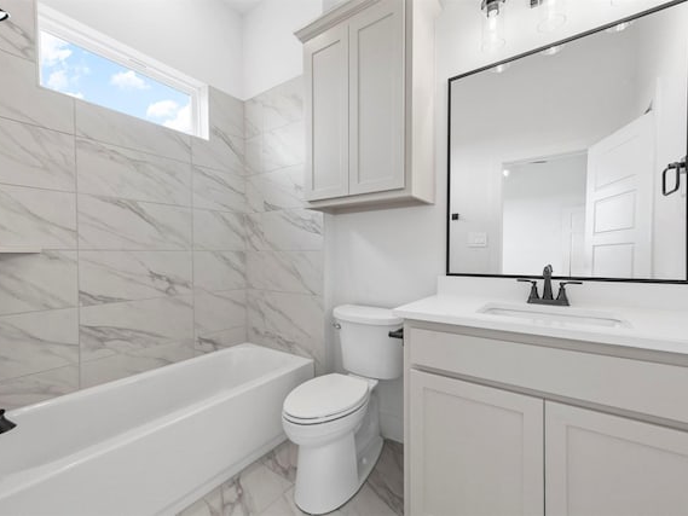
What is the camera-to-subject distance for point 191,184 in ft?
7.04

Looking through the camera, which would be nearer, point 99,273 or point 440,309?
point 440,309

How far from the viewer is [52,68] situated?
1665 mm

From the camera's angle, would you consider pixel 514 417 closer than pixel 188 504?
Yes

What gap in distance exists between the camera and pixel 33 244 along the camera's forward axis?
1.50 meters

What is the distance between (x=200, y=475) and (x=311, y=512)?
20.7 inches

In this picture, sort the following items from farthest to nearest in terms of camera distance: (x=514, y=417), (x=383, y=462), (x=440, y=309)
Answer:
(x=383, y=462) > (x=440, y=309) > (x=514, y=417)

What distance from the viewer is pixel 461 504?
1.07 m

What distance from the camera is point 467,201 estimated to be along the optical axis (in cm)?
157

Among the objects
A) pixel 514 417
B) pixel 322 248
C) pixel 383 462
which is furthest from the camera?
pixel 322 248

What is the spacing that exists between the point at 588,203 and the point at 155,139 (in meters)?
2.35

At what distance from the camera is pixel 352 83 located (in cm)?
157

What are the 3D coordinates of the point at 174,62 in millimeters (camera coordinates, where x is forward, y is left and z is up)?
(2071, 1116, 1294)

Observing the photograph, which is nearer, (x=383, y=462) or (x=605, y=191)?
(x=605, y=191)

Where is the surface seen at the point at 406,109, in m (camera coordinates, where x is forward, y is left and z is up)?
(1.43, -0.29, 0.69)

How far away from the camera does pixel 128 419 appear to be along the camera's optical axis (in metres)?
1.72

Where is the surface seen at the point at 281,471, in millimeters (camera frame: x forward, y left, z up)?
(1588, 319, -1090)

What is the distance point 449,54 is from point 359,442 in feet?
6.96

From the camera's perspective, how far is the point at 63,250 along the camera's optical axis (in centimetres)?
161

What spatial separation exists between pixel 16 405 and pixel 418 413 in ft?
6.02

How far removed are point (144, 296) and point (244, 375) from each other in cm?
85

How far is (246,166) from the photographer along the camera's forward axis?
246cm

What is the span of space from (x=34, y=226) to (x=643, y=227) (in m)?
2.66
